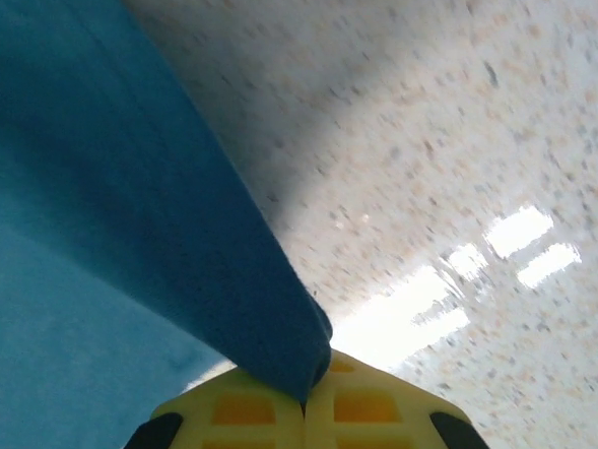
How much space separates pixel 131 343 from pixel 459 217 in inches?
5.87

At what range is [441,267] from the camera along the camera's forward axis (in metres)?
0.162

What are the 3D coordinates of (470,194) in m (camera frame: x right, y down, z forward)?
(0.066, -0.011, 0.152)

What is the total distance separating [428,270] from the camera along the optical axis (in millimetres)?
163

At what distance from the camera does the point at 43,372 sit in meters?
0.188

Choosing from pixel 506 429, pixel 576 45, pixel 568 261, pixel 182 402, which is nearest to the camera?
pixel 182 402

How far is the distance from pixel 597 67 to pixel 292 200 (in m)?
0.116

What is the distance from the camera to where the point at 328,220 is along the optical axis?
0.163 m

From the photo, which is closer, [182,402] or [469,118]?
[182,402]

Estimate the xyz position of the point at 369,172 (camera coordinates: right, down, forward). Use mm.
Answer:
(27, -20, 155)

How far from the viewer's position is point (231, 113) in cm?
15.5

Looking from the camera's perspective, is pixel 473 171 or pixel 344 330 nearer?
pixel 473 171

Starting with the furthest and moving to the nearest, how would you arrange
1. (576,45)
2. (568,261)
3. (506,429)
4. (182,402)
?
(506,429), (568,261), (576,45), (182,402)

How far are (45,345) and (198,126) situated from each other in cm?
12.8

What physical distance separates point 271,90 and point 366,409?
4.64 inches

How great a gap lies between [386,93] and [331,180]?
38mm

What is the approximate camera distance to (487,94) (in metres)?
0.140

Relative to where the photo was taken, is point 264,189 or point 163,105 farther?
point 264,189

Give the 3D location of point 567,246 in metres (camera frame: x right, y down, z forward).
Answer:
(0.104, 0.008, 0.152)

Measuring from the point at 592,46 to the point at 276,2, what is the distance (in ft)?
0.356

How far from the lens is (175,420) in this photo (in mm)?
61

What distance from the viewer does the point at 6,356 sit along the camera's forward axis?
0.185 metres

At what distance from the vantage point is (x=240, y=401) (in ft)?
0.231
